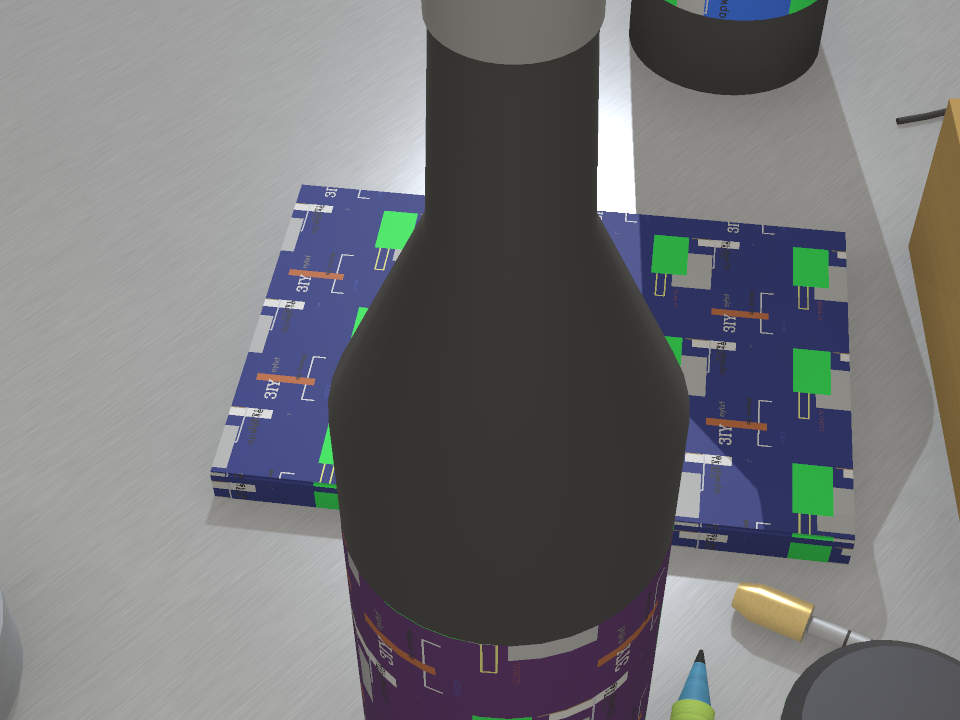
(1) Tell me how far it is between pixel <735, 235> and the plug at <788, 615>. Use mm.
Solution: Around 174 mm
(2) the depth at pixel <735, 235>? Use mm.
Solution: Around 608 mm
(3) how far away is the plug at <788, 615> from the camera in this shot
Use mm.
Solution: Around 493 mm
(4) How much distance separates the camera from pixel <816, 219>? Use mm.
Solution: Around 633 mm
(5) Between pixel <461, 60> and pixel <39, 614>, which is at greater depth?
Solution: Pixel <39, 614>
(6) Pixel <108, 536> — depth? Use mm.
Solution: Around 529 mm
(7) distance from pixel <461, 60> to pixel <690, 398>? Use mm.
Solution: Around 321 mm
